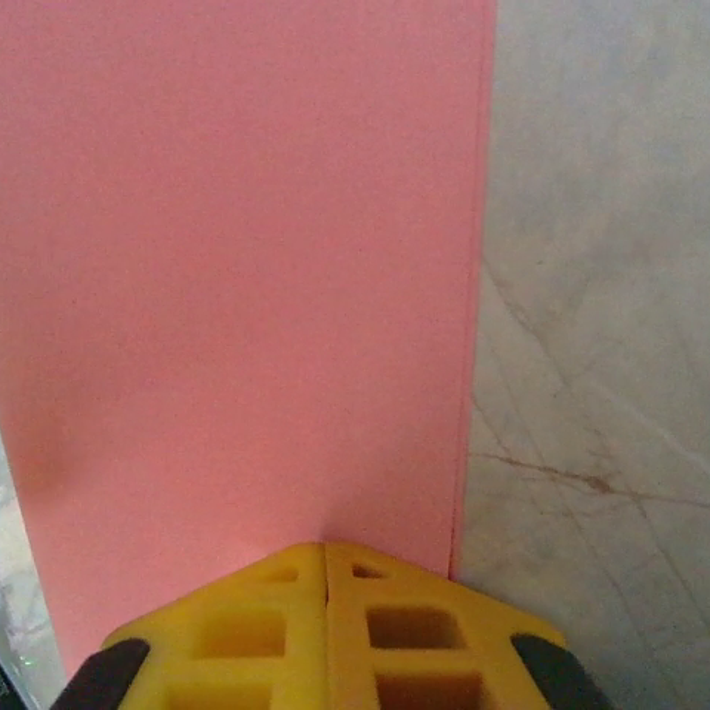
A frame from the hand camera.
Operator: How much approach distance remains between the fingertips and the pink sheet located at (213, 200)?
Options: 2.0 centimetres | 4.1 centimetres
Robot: 2.0 centimetres
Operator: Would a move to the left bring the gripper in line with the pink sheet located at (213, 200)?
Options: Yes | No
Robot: Yes
